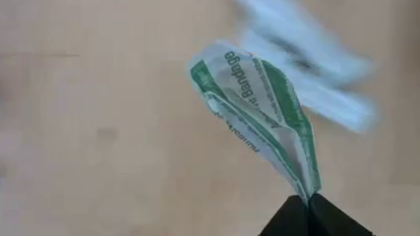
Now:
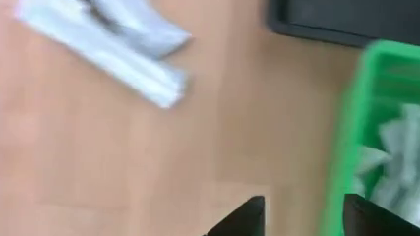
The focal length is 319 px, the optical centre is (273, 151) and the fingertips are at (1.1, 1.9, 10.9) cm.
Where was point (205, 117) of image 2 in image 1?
[384, 134]
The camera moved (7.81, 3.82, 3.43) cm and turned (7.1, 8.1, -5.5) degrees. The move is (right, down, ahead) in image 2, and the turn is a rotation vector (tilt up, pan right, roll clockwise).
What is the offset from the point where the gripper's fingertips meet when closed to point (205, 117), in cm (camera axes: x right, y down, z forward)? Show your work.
Match in image 1: (384, 134)
Lens distortion: small
With the camera's turn undone = (384, 134) rotated by (-7.1, -8.1, 5.5) degrees = (335, 182)
Shift in x = 335 - 205 = 130 px
Pixels from centre = 335 - 273 = 62 px
Depth = (focal length * move right - pixels from centre * move ahead) / shift = (319 * 7.81 - 62 * 3.43) / 130 = (2491.39 - 212.66) / 130 = 2278.73 / 130 = 17.5 cm
Right of the camera = (x - centre x) * depth / focal length = (205 - 273) * 17.5 / 319 = -3.7 cm
Down from the camera = (y - centre y) * depth / focal length = (117 - 151) * 17.5 / 319 = -1.9 cm
Offset = (right, down, depth) - fingertips = (-3.7, -1.9, 17.5) - (1.1, 1.9, 10.9) = (-4.8, -3.8, 6.6) cm
Between the fingers? no
